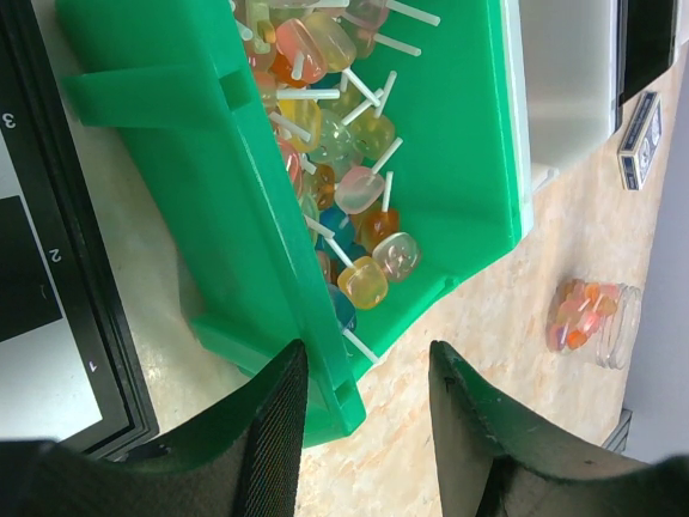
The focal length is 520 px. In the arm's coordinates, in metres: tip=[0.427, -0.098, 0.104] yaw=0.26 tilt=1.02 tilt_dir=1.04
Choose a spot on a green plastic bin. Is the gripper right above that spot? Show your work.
Green plastic bin: at (165, 89)
Spot straight below the gripper: (239, 314)
Offset right in the picture ~ -0.046 m
Offset up in the picture ~ 0.069 m
Picture right, in the arm's axes = (cos(yaw), sin(yaw)) = (cos(0.26), sin(0.26)) = (0.966, 0.257)
Picture up, in the arm's axes = (-sin(yaw), cos(yaw)) = (-0.257, 0.966)
Move = offset right * picture right + offset up * picture up = -0.046 * (0.966, 0.257) + 0.069 * (-0.257, 0.966) = (-0.062, 0.055) m
New position = tip + move = (0.427, -0.098) + (-0.062, 0.055) = (0.365, -0.043) m
Length of the move = sqrt((-0.062)**2 + 0.055**2) = 0.083 m
Lined up (within 0.02 m)? 0.083 >= 0.02, so no
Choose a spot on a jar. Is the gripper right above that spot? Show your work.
Jar: at (591, 326)
Spot straight below the gripper: (239, 314)
Offset right in the picture ~ 0.383 m
Offset up in the picture ~ -0.092 m
Picture right, in the arm's axes = (cos(yaw), sin(yaw)) = (cos(0.26), sin(0.26)) = (0.966, 0.257)
Picture up, in the arm's axes = (-sin(yaw), cos(yaw)) = (-0.257, 0.966)
Move = offset right * picture right + offset up * picture up = 0.383 * (0.966, 0.257) + (-0.092) * (-0.257, 0.966) = (0.394, 0.010) m
New position = tip + move = (0.427, -0.098) + (0.394, 0.010) = (0.821, -0.088) m
Length of the move = sqrt(0.394**2 + 0.010**2) = 0.394 m
Lined up (within 0.02 m)? 0.394 >= 0.02, so no
